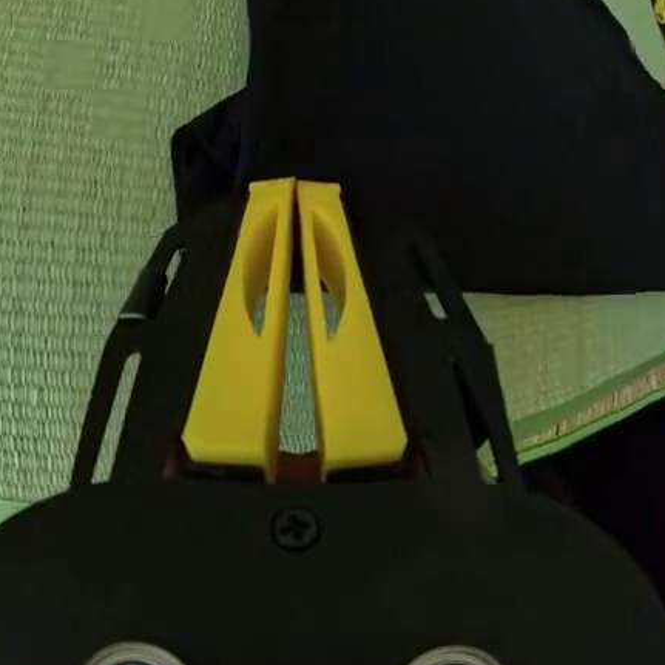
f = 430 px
Q: Distance of the spot at pixel <403, 36> from the lens (inches)? Tell me briefly.
A: About 9.3 inches from the camera.
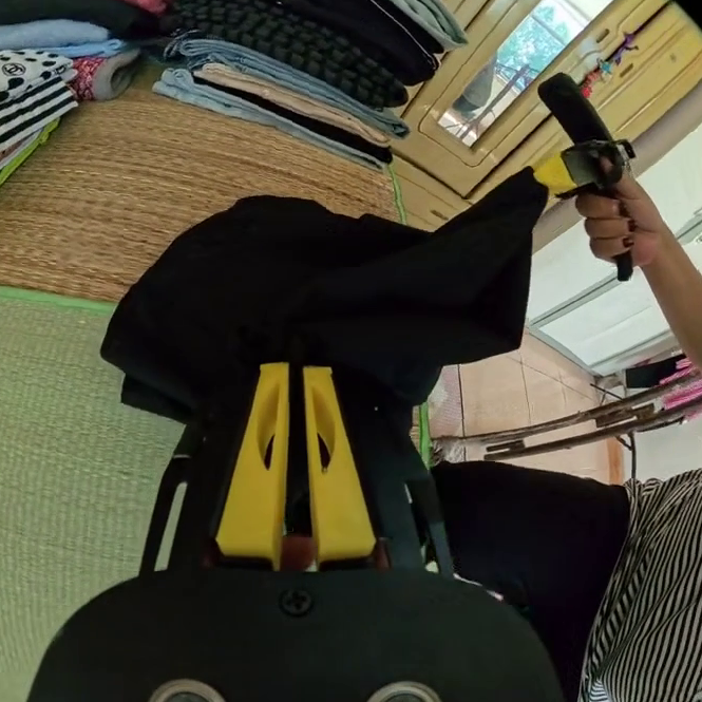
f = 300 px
Q: Distance of the spot at pixel <94, 149> from the lens (inches)? Tell me briefly.
A: About 9.6 inches from the camera.
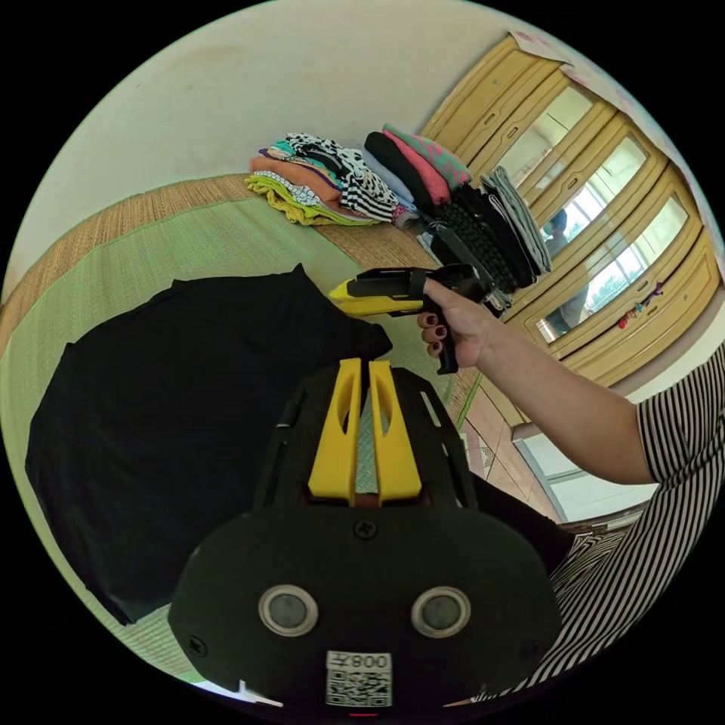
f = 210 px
Q: Distance of the spot at pixel <551, 319> from the lens (inches)? Tell me briefly.
A: About 35.2 inches from the camera.
